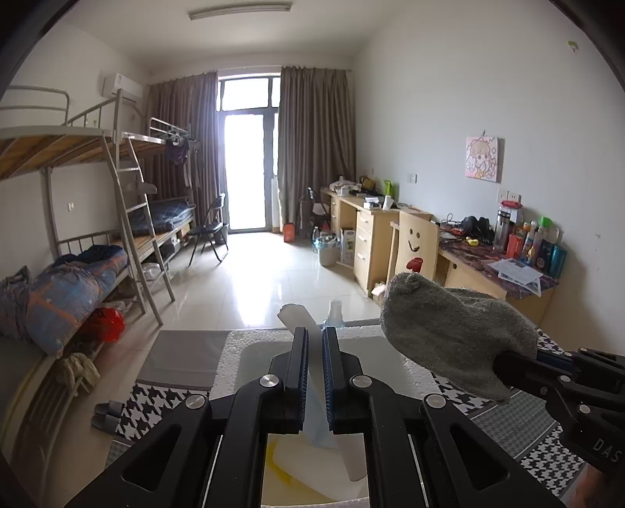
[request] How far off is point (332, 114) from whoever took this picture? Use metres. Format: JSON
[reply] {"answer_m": 3.112}
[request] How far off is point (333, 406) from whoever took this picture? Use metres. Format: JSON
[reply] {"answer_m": 0.070}
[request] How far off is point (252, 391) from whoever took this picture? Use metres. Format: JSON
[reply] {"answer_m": 0.073}
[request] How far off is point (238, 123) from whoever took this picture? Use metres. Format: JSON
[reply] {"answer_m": 3.065}
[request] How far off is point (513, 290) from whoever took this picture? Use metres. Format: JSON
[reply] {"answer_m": 0.620}
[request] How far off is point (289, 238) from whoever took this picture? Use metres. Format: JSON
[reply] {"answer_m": 3.359}
